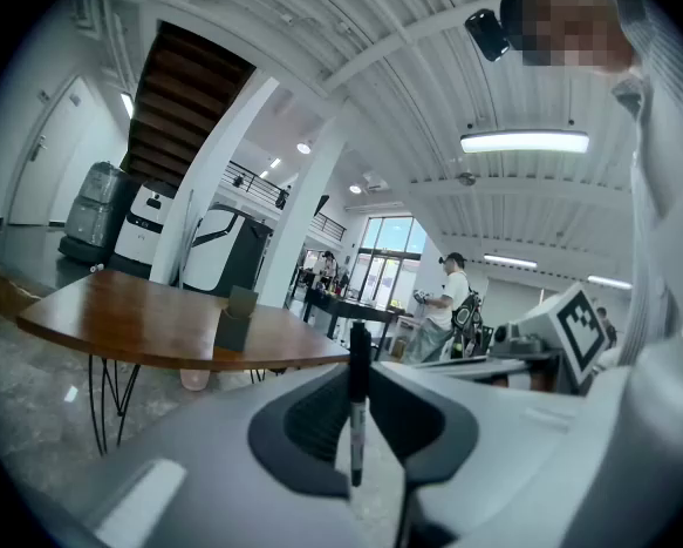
Q: How far away does pixel 509,215 sit from the point where this was shot? No need to be exact.
A: 2.1 m
Q: How far away does pixel 373,312 sit from the point where this was shot? No need to be exact.
A: 1.8 m
Q: How far away does pixel 202,360 sit from the point where this was shot? No need to be exact.
A: 0.3 m
Q: How far away does pixel 411,256 sit from the point where this was shot? No need to be exact.
A: 6.5 m
Q: How far away does pixel 442,120 sit from the point where this was shot? No need to be exact.
A: 1.3 m
Q: How far away does pixel 411,276 sit from the point where this was shot? No need to be exact.
A: 6.3 m
